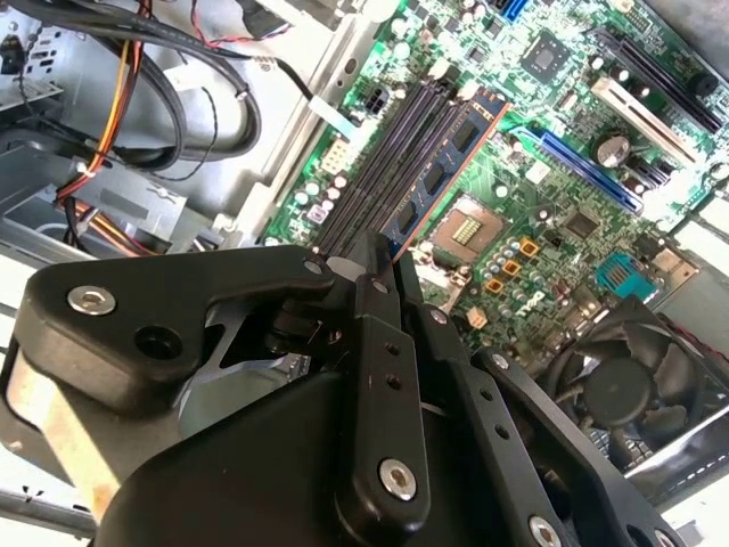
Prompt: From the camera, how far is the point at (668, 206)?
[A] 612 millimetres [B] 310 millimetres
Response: B

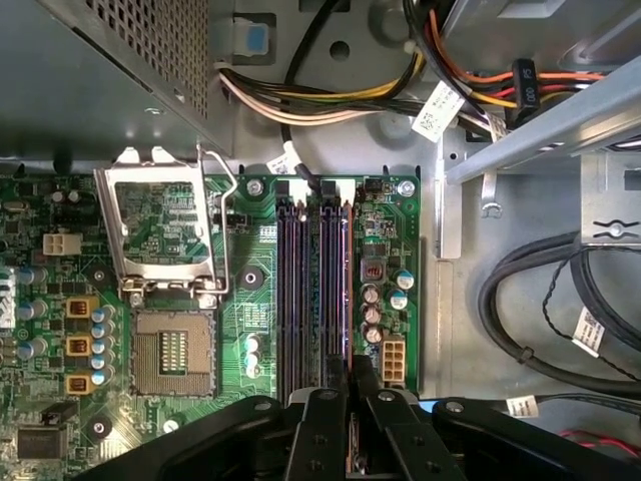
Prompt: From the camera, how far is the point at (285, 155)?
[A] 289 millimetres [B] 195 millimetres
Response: B

